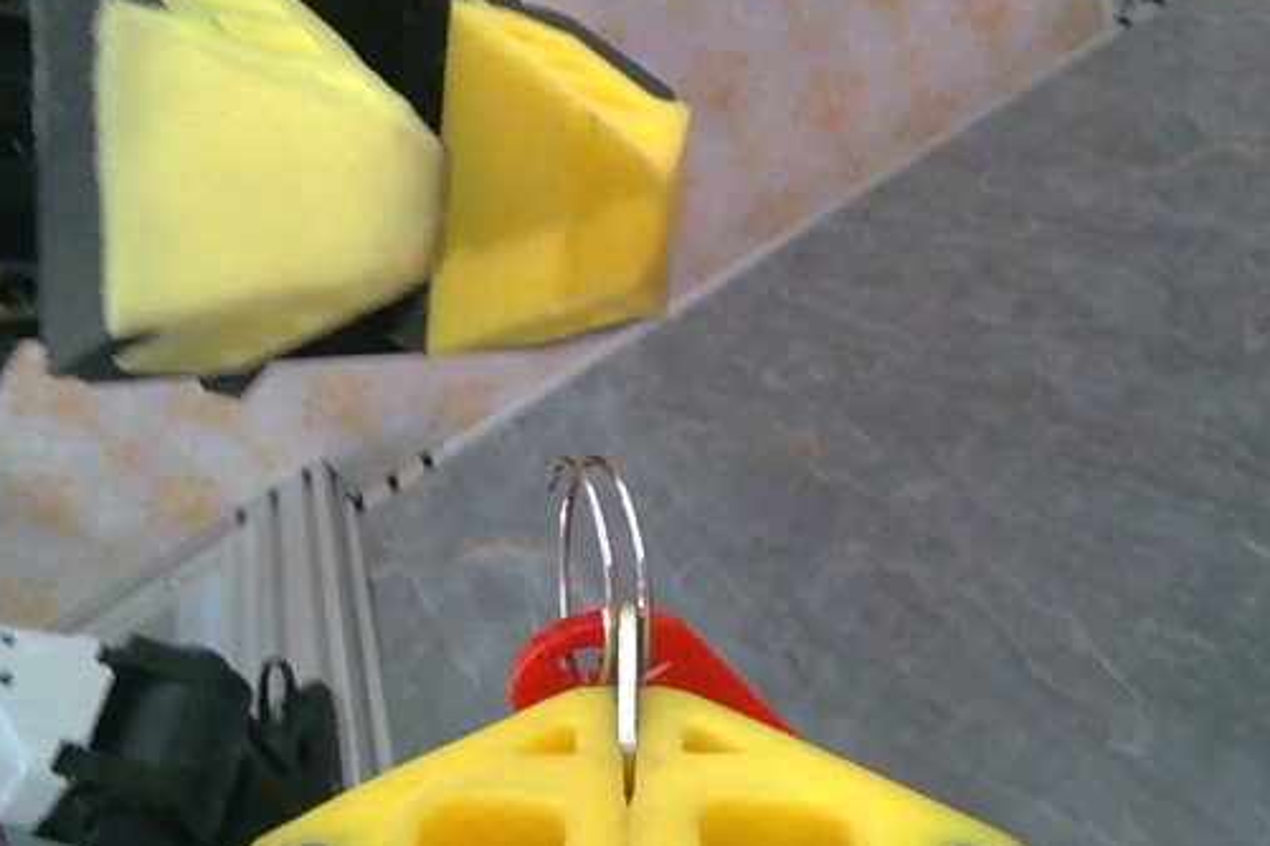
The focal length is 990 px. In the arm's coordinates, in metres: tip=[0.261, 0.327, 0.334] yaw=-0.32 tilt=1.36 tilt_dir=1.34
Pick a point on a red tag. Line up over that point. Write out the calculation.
Red tag: pixel (685, 664)
Spot straight below the gripper: (640, 739)
Offset right in the picture: about 0.001 m
Offset up in the picture: about 0.014 m
Picture right, in the arm's axes = (cos(yaw), sin(yaw)) = (cos(-0.32), sin(-0.32)) = (0.949, -0.315)
Picture up, in the arm's axes = (-sin(yaw), cos(yaw)) = (0.315, 0.949)
Move = offset right * picture right + offset up * picture up = 0.001 * (0.949, -0.315) + 0.014 * (0.315, 0.949) = (0.005, 0.013) m
Goal = tip + move = (0.261, 0.327) + (0.005, 0.013) = (0.266, 0.340) m
Distance to move = sqrt(0.005^2 + 0.013^2) = 0.014 m
Lined up before moving (within 0.02 m)? 0.014 < 0.02, so yes
